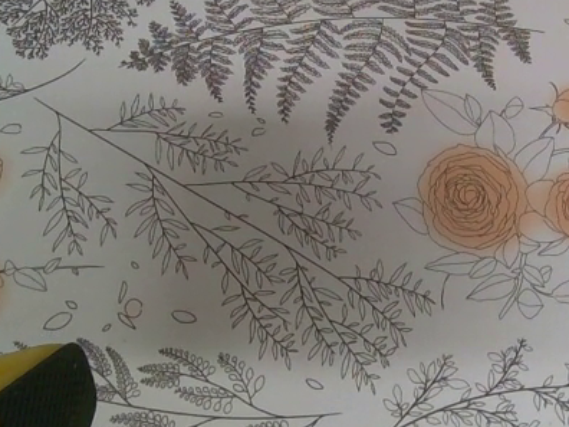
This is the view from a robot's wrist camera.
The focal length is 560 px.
Input: Tell me how far into the scene the point at (89,239) sits, measured from the camera. Answer in centimeters. Return JSON.
Output: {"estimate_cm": 19.8}
Input: Work out how far the point at (450,204) is from the camera's viewpoint. Answer in centimeters. Return JSON.
Output: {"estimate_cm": 19.6}
Input: How far would I have to move to get from the point at (450,204) to the point at (334,375) in a straight line in centimeters? Return JSON.
Output: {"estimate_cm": 7.1}
